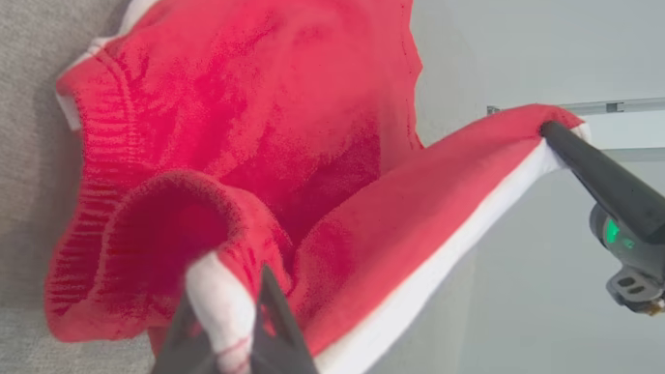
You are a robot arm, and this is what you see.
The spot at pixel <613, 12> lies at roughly 93.7 centimeters from the camera.
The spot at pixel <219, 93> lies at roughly 18.3 centimeters from the camera.
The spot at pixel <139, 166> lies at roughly 14.8 centimeters from the camera.
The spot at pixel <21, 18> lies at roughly 13.0 centimeters from the camera.
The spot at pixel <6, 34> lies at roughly 12.6 centimeters from the camera.
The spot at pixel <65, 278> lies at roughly 12.9 centimeters from the camera.
